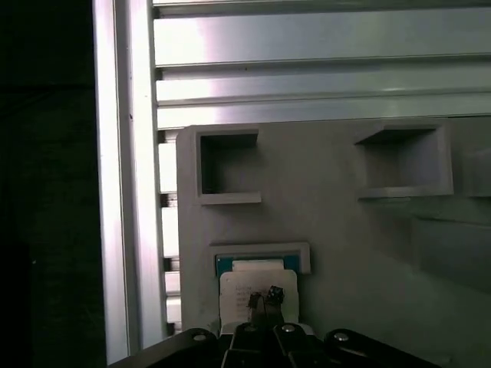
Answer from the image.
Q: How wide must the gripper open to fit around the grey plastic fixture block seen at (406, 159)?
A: roughly 47mm
